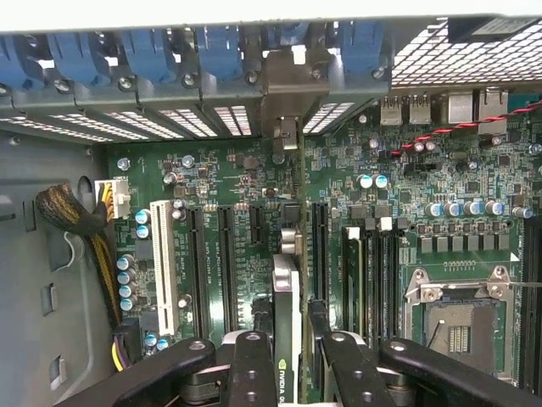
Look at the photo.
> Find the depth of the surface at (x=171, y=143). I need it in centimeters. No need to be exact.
Estimated at 21 cm.
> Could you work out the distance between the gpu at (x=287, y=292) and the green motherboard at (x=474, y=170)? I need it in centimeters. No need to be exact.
Roughly 16 cm.
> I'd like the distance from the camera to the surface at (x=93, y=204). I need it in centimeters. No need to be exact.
Roughly 20 cm.
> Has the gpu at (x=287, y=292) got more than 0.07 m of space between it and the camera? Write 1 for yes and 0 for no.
1
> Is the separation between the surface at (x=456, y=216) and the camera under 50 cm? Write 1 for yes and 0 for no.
1
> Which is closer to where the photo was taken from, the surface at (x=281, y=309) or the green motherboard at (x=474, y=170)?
The surface at (x=281, y=309) is in front.
